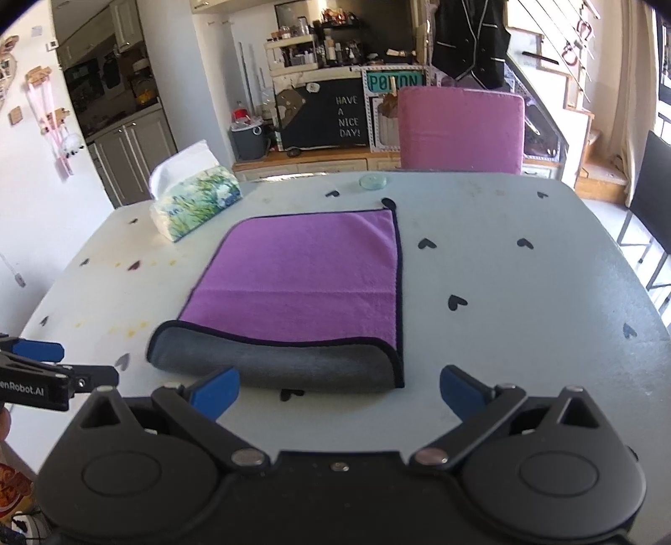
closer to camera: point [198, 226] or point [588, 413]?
Point [588, 413].
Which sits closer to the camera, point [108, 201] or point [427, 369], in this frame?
Point [427, 369].
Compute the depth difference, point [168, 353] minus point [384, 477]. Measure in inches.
10.6 inches.
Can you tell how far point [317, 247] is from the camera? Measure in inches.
17.9 inches.
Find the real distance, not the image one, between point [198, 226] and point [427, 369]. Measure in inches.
19.5 inches.
